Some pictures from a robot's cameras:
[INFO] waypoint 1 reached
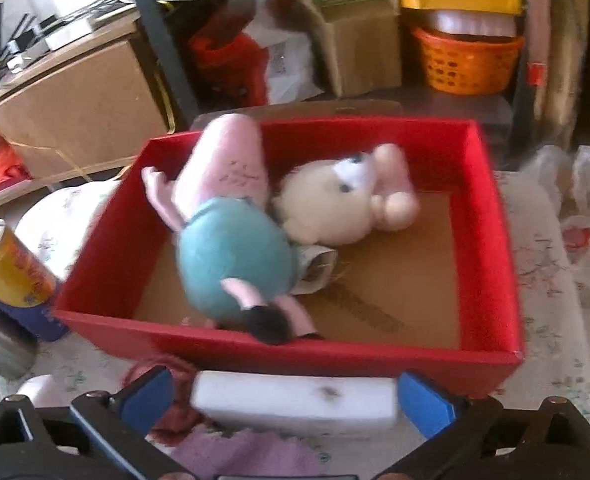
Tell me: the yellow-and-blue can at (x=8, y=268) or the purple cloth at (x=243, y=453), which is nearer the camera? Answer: the purple cloth
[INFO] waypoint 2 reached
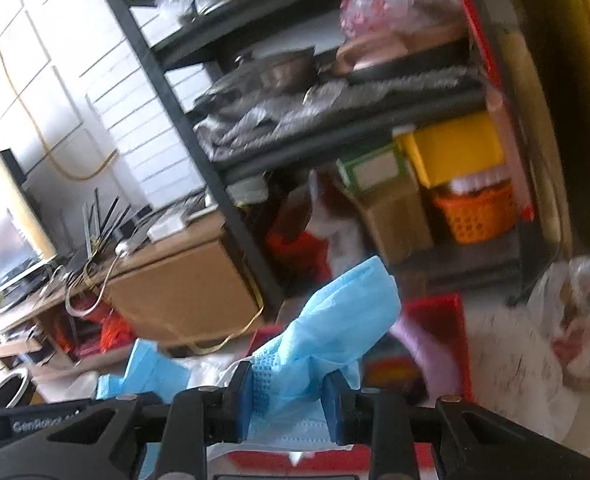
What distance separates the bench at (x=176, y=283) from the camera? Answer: approx. 85.1 centimetres
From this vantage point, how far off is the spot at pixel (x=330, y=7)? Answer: approx. 79.3 centimetres
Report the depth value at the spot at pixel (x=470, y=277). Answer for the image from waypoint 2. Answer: approx. 72.1 centimetres
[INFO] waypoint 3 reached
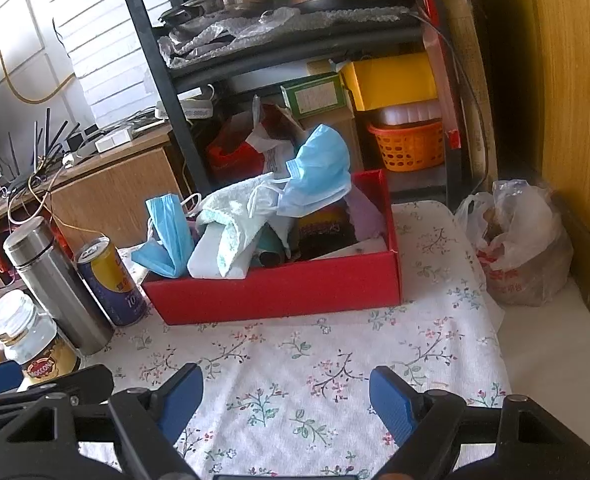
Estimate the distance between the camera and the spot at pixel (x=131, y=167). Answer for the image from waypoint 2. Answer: approx. 109.0 centimetres
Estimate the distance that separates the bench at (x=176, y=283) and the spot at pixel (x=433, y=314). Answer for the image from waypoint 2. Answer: approx. 62.3 centimetres
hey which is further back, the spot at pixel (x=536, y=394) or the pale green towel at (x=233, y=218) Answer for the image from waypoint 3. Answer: the spot at pixel (x=536, y=394)
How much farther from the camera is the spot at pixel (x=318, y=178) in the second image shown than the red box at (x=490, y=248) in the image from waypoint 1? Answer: 65.8 centimetres
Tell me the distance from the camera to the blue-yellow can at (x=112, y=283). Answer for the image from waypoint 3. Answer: approx. 41.5 centimetres
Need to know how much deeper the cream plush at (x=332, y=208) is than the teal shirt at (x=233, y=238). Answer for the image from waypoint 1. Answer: approx. 3.8 centimetres
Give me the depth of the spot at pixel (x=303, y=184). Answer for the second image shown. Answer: approx. 97.9 centimetres
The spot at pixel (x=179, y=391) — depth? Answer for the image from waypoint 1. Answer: approx. 18.5 centimetres
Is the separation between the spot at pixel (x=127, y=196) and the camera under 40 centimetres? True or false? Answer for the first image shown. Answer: true
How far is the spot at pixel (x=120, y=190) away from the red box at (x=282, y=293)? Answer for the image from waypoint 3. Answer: approx. 63.8 centimetres
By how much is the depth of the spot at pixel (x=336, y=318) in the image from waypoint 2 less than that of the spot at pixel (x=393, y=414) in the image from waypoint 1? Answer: 2.8 centimetres
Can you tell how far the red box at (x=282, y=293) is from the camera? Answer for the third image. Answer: approx. 37.5 centimetres
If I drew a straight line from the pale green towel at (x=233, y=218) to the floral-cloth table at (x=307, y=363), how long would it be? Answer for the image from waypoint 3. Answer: approx. 15.2 centimetres
